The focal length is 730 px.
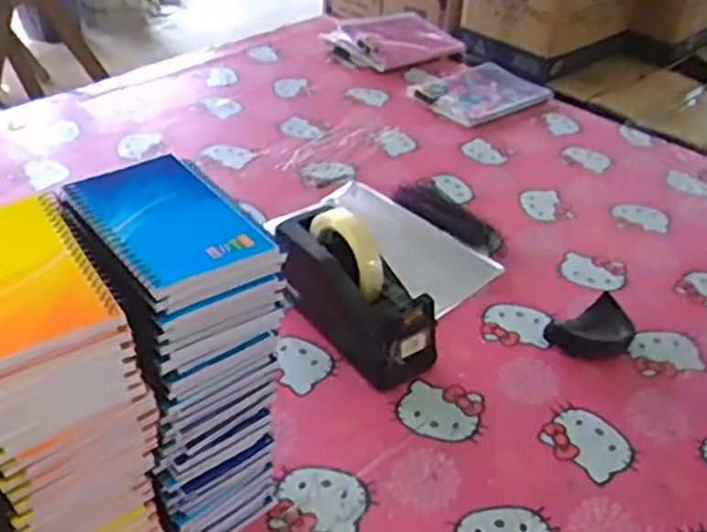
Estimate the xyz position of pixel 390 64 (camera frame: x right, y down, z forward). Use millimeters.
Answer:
(68, -371, 1344)

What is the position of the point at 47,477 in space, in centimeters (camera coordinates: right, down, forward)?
(-17.7, 12.2, 42.1)

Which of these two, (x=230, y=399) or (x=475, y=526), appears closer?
(x=230, y=399)

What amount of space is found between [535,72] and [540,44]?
0.314 feet

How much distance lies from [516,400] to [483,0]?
158.5 centimetres

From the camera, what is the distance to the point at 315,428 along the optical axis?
694 millimetres

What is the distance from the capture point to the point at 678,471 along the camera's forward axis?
678mm

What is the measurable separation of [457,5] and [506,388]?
1879 millimetres

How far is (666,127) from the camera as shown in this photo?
8.291ft

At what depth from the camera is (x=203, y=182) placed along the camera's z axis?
1.622ft

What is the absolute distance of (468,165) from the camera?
3.636 feet

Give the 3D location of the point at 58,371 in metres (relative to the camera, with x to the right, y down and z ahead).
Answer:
(-0.158, 0.057, 0.390)

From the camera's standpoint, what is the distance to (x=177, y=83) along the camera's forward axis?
1.308 metres

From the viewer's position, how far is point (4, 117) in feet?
3.823

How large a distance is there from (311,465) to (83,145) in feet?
2.127

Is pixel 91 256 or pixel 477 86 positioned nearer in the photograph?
pixel 91 256

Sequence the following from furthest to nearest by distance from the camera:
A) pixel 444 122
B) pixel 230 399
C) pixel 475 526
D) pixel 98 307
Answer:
1. pixel 444 122
2. pixel 475 526
3. pixel 230 399
4. pixel 98 307

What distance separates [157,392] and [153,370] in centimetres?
1.8

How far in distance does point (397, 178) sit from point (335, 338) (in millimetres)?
335

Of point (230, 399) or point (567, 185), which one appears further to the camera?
point (567, 185)

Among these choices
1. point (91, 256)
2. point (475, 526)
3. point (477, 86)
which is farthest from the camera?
point (477, 86)

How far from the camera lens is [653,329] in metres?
0.815

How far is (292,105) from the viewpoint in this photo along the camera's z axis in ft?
4.103
